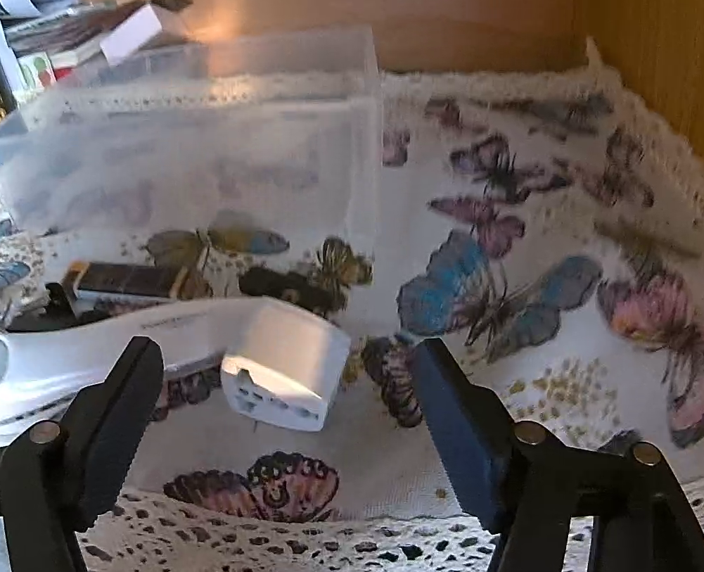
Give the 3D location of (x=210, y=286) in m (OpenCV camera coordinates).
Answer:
(-0.067, 0.001, 0.198)

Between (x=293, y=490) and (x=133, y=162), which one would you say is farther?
(x=133, y=162)

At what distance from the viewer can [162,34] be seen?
1.120 feet

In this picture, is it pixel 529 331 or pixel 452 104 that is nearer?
pixel 529 331

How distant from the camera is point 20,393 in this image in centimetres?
11.9

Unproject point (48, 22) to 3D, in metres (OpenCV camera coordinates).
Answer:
(-0.285, -0.251, 0.283)

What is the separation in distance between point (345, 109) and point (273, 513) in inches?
6.16

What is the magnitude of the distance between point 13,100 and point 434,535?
1.591ft

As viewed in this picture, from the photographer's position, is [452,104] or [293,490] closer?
[293,490]

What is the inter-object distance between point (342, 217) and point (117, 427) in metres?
0.17

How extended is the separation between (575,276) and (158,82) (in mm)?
372

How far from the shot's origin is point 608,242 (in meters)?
0.18

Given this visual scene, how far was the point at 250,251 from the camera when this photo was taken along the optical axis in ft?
0.70

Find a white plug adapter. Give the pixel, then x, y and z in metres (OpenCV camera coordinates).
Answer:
(286,367), at (-0.020, 0.025, 0.131)

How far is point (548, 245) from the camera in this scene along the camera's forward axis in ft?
0.69

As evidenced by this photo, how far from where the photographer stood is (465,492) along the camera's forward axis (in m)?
0.08

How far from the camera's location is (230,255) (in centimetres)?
21.0

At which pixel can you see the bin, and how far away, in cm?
[198,138], 18.7 cm

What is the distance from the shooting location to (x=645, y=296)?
167 mm

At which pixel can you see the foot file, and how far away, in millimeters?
[72, 357], 134 millimeters
